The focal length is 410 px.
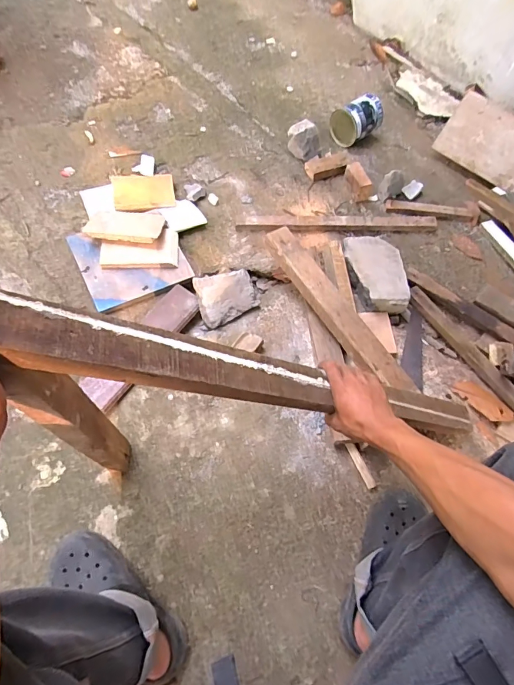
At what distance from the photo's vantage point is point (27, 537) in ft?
2.467

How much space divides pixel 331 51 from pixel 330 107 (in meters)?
0.322

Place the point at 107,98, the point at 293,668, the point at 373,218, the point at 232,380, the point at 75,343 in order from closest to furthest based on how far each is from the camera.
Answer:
the point at 75,343 → the point at 232,380 → the point at 293,668 → the point at 373,218 → the point at 107,98

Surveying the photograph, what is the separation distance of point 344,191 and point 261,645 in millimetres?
1109

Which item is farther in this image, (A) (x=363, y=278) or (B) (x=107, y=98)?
(B) (x=107, y=98)

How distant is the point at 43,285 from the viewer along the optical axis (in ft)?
3.296

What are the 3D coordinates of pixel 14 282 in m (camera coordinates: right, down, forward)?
(-0.600, -0.148, 1.003)

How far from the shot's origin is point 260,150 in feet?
4.145

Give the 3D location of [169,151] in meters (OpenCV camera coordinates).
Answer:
(-0.270, -0.589, 1.248)

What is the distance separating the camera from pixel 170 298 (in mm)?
999

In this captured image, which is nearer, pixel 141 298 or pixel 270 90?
pixel 141 298

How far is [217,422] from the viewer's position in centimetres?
86.4

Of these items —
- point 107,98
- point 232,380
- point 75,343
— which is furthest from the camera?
point 107,98

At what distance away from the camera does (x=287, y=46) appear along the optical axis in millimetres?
1497

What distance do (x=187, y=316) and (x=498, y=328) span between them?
2.439 ft

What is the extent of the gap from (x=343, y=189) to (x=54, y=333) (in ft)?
3.368

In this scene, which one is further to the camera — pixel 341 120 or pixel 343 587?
pixel 341 120

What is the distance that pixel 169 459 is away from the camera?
828 millimetres

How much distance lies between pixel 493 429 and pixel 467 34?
129.6cm

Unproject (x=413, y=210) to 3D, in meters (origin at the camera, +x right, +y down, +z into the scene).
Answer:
(0.441, -0.373, 1.146)

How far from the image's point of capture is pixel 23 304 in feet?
1.210

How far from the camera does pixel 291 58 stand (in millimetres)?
1471

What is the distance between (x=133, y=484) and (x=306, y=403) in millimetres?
442
